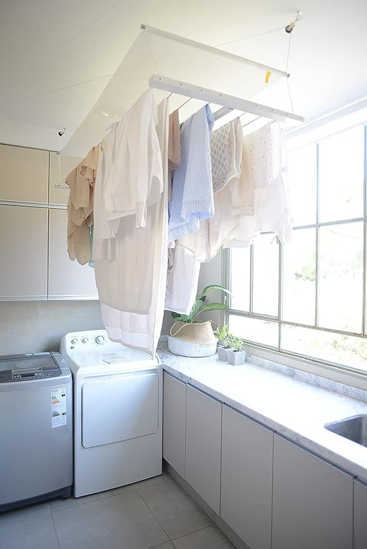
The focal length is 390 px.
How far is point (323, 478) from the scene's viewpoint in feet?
5.04

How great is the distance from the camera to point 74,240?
220 cm

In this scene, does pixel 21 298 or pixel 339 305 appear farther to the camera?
pixel 339 305

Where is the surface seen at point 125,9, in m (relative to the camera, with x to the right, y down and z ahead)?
(-0.21, -0.97, 1.43)

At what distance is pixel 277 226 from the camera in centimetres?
146

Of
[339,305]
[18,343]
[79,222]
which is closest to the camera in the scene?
[79,222]

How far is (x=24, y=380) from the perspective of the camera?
253cm

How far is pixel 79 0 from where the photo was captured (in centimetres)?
138

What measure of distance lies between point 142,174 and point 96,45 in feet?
2.83

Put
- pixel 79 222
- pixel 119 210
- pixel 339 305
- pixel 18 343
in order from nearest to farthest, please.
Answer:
pixel 119 210
pixel 79 222
pixel 18 343
pixel 339 305

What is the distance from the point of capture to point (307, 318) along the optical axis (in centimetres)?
265

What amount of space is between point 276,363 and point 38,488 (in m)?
1.77

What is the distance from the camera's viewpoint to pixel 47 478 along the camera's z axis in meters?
2.57

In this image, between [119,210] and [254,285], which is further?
[254,285]

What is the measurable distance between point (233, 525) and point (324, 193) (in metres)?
2.10

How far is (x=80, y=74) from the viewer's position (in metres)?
1.92

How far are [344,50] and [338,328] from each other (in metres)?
1.47

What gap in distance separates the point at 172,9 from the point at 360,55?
2.87ft

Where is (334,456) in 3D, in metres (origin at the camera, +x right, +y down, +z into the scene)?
(0.57, 0.69, 1.48)

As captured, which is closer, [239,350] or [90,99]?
[90,99]

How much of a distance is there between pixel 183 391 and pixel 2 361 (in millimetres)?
1339

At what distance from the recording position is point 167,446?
2910 mm

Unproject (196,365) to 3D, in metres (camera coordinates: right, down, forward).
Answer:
(0.10, 0.66, 2.86)
